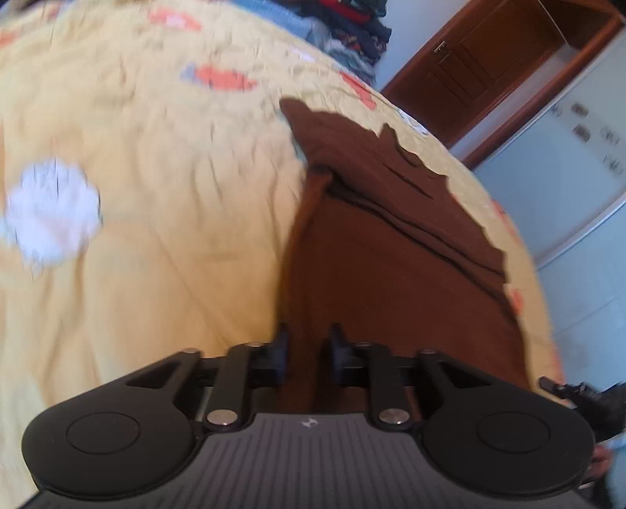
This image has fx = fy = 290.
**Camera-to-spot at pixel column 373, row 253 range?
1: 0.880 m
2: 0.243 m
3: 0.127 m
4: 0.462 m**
2

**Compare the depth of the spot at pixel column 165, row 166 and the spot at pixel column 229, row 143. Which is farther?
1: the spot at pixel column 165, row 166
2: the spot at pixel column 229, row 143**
2

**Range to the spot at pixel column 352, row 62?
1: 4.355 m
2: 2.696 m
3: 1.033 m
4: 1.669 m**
4

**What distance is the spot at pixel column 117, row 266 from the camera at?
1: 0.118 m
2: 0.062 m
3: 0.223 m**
1

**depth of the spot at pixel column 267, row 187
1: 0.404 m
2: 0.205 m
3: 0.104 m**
2

